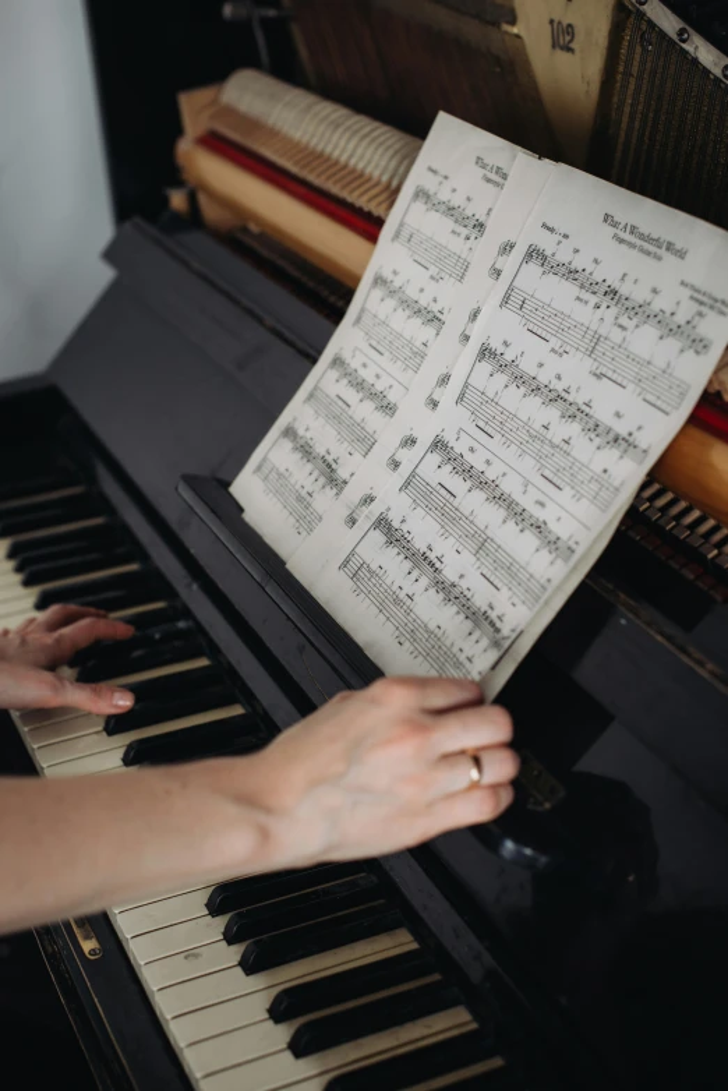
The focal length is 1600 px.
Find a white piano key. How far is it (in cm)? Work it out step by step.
Pixel: (283, 1066)
Opposite edges: (188, 1066), (470, 1021)
Apparent size = √((470 - 188)² + (1066 - 1021)²) = 286 px
Real size ≈ 14.2 cm
Depth = focal length · real size / apparent size = 1600 · 14.2 / 286 = 79.4 cm
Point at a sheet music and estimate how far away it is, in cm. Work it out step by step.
Pixel: (377, 336)
Opposite edges: (268, 542), (486, 136)
Apparent size = √((486 - 268)² + (542 - 136)²) = 461 px
Real size ≈ 26.9 cm
Depth = focal length · real size / apparent size = 1600 · 26.9 / 461 = 93.4 cm
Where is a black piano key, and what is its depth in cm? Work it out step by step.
Pixel: (373, 1017)
Opposite edges: (289, 1045), (459, 989)
Apparent size = √((459 - 289)² + (1045 - 989)²) = 179 px
Real size ≈ 9.0 cm
Depth = focal length · real size / apparent size = 1600 · 9.0 / 179 = 80.4 cm
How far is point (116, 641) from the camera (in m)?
1.04
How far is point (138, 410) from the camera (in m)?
1.18
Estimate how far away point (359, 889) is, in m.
0.87
